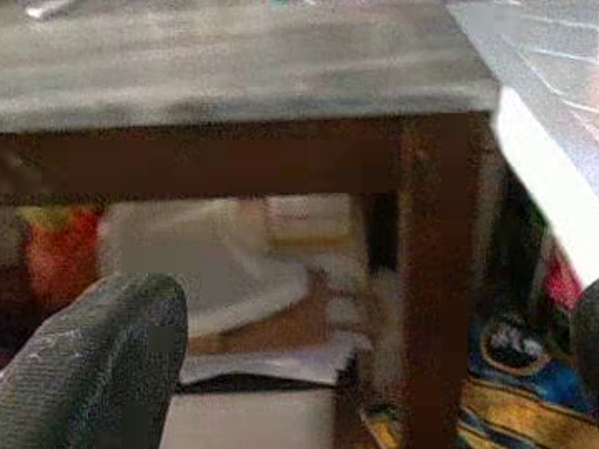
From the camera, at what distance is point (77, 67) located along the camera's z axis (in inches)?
23.37

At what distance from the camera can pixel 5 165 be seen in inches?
22.30

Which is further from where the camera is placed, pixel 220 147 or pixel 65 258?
pixel 65 258

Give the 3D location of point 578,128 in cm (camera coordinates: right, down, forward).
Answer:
(16.9, -5.8, 40.5)

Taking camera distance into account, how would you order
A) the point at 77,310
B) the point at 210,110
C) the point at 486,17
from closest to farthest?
the point at 77,310
the point at 210,110
the point at 486,17

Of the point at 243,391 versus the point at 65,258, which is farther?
the point at 65,258

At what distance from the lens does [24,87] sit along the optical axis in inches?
21.88

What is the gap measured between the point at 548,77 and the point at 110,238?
833mm

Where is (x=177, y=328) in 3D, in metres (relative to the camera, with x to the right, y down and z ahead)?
(-0.018, 0.015, 0.100)

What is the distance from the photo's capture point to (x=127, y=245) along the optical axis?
3.736 ft

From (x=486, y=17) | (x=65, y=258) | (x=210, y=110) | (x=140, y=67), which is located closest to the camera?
(x=210, y=110)

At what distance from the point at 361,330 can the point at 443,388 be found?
302mm

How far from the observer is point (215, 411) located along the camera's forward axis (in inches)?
37.59

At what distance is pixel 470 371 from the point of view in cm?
92.7

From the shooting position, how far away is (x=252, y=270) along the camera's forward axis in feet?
3.423

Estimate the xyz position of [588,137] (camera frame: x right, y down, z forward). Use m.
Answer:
(0.170, -0.051, 0.393)

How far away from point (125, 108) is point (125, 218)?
28.36 inches

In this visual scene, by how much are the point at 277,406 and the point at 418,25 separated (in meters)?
0.549

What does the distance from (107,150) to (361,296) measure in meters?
0.555

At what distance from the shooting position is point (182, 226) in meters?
1.170

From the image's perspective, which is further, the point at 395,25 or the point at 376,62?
the point at 395,25

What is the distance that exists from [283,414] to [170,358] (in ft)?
2.921

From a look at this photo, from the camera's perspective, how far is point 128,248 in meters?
1.130
